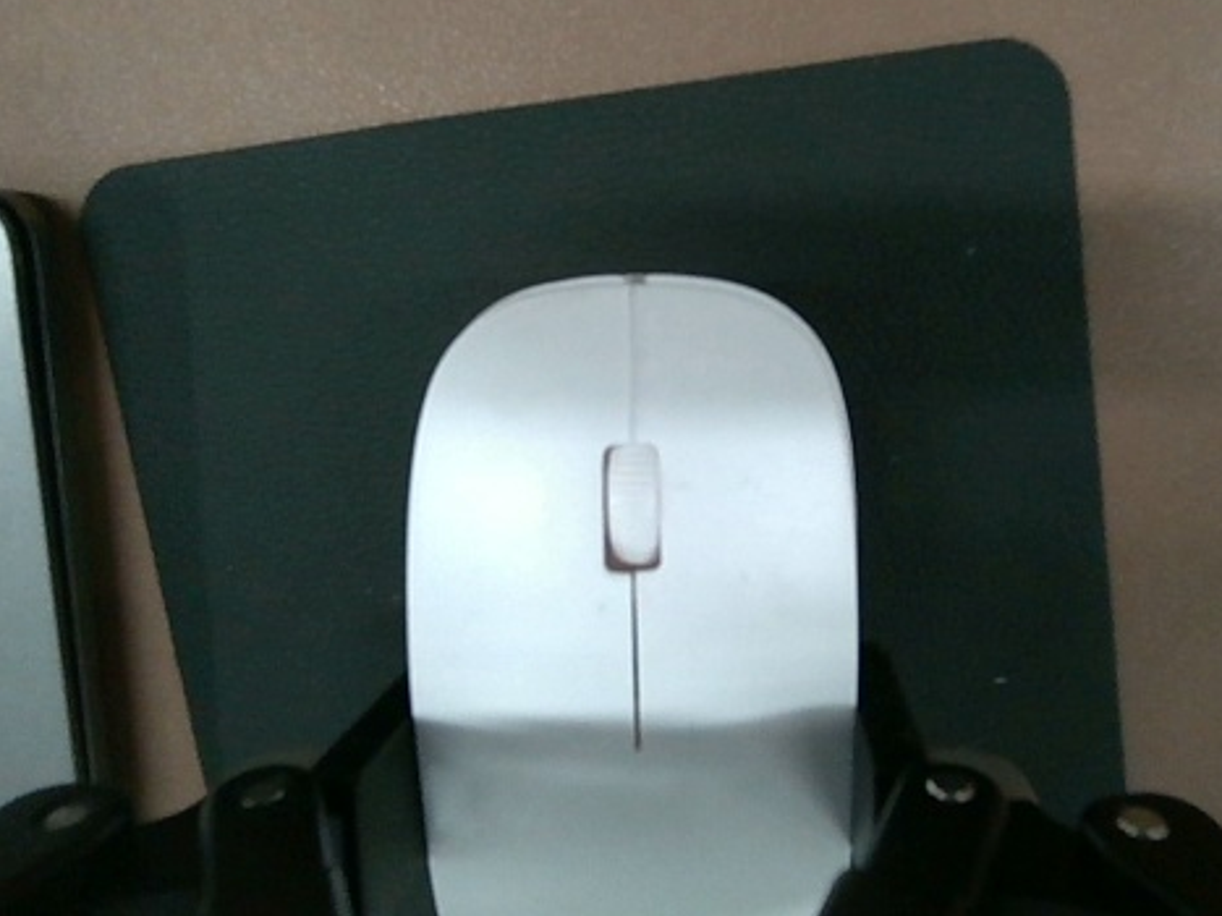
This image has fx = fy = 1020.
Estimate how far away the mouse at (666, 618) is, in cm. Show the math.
Physical span ≈ 5.5 cm
Opposite edges: (406, 618), (856, 618)
Span in pixels = 856 - 406 = 450 px
Distance = focal length · physical span / span in pixels = 1020 · 5.5 / 450 = 12.5 cm
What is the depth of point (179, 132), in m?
0.165
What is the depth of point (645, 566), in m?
0.122
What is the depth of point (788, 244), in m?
0.166
